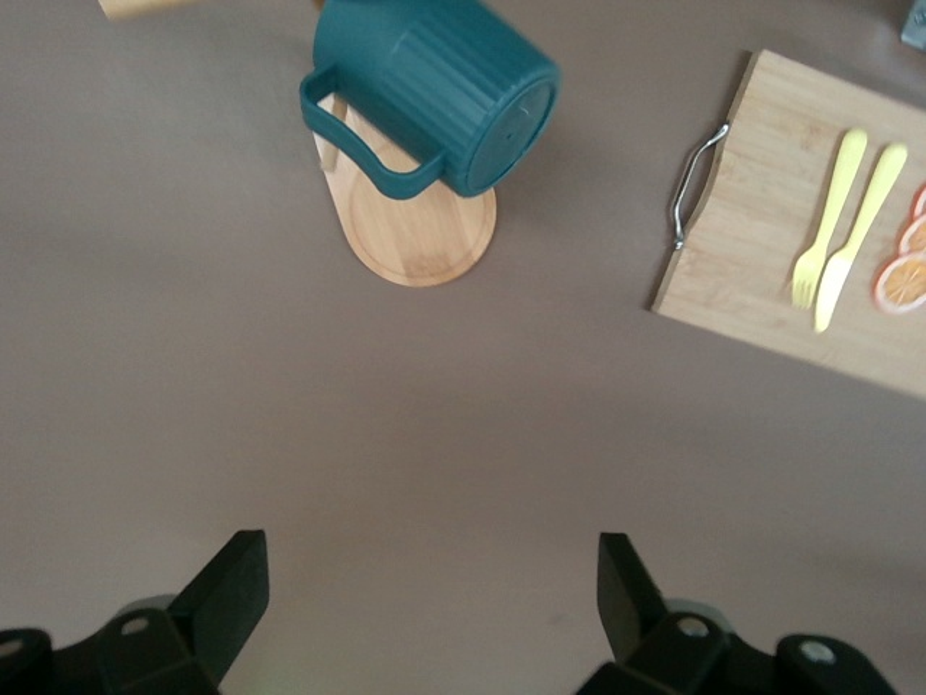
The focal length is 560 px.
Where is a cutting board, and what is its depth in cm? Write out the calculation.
Location: (754, 223)
Opposite edges: (788, 353), (875, 92)
Apparent size = √((875 − 788)² + (353 − 92)²) = 275 px
True size ≈ 24.0 cm
Distance = focal length × true size / apparent size = 560 × 24.0 / 275 = 48.9 cm
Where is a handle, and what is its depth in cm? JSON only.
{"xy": [854, 145], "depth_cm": 49.1}
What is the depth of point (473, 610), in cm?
61.8
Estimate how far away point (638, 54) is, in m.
0.48
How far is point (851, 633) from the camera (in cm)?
66.0
